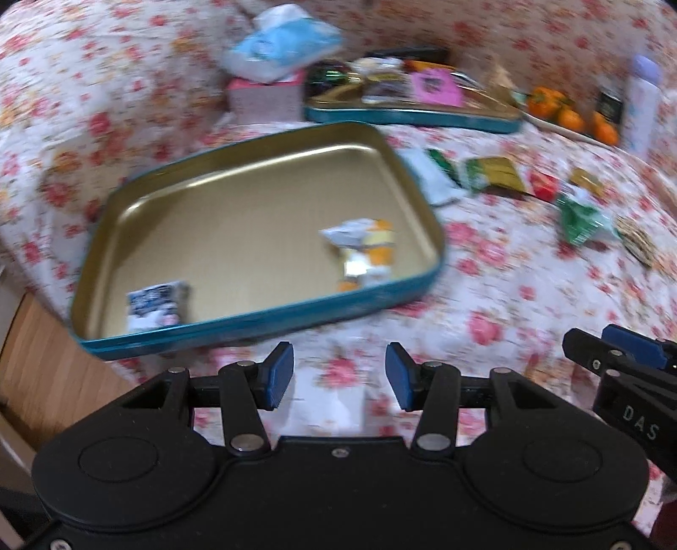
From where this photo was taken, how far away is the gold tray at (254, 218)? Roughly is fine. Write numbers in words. Twenty-eight centimetres
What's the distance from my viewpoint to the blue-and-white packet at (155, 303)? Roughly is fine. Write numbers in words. Twenty centimetres
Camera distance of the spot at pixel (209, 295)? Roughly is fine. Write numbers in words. Twenty-four centimetres
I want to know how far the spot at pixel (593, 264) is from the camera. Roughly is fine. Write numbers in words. Twenty-three centimetres
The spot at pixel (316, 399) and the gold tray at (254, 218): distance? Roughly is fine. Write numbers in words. Seventeen centimetres
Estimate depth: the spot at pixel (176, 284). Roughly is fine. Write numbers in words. Twenty-two centimetres
